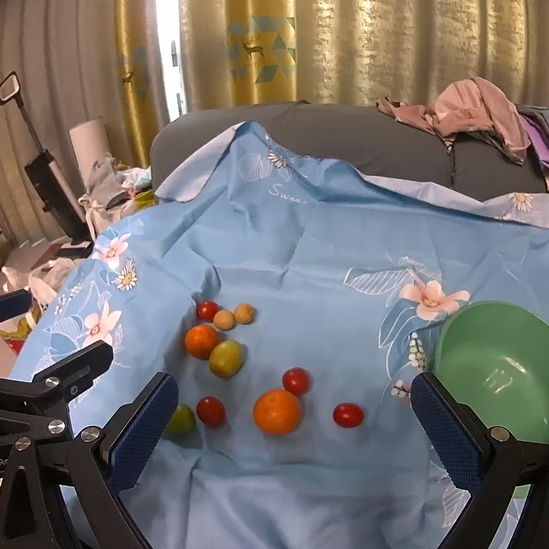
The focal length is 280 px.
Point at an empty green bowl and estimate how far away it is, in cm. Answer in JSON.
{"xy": [510, 372], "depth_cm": 26.8}
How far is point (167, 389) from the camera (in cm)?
9.6
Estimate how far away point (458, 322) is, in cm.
26.3
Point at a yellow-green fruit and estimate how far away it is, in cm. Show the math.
Pixel: (226, 357)
Endpoints: (213, 350), (241, 368)
Size in the image = sqrt((241 - 213)^2 + (368 - 350)^2) = 33 px
Physical size ≈ 3.7 cm
Depth = focal length * physical size / size in the image = 280 * 3.7 / 33 = 31.4 cm
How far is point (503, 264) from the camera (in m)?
0.417
